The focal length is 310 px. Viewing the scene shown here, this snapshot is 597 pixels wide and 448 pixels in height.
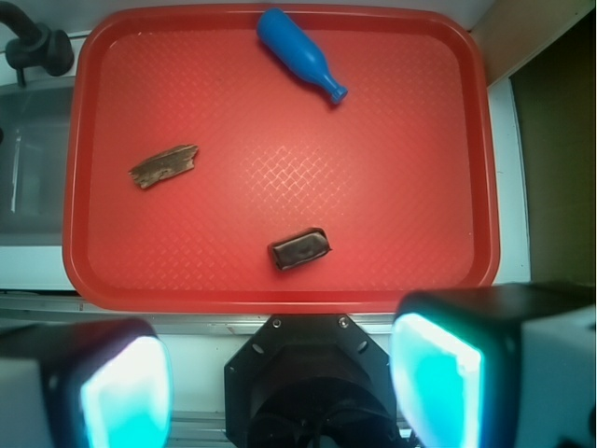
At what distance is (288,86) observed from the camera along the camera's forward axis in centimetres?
29.5

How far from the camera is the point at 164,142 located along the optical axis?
286 millimetres

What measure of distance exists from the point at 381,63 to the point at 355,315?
0.248m

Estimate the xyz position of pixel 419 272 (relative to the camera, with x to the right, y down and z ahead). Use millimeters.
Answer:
(126, 40, 282)

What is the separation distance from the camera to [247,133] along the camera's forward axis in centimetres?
28.8

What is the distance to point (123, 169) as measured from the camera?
283 mm

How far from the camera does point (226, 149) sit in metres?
0.286

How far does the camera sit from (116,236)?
0.914 ft

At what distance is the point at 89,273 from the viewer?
27.2cm

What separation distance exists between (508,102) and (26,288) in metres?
0.532

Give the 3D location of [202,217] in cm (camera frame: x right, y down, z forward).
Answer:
(-7.4, -1.0, 28.1)

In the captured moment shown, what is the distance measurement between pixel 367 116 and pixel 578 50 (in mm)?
186

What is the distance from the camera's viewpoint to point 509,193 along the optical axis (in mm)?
299

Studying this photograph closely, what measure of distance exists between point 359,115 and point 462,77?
11.9 centimetres

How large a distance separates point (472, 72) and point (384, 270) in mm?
219

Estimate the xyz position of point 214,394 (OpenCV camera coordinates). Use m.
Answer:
(-0.063, 0.150, 0.272)

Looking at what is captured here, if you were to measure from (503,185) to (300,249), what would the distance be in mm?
224

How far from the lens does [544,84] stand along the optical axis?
266 mm
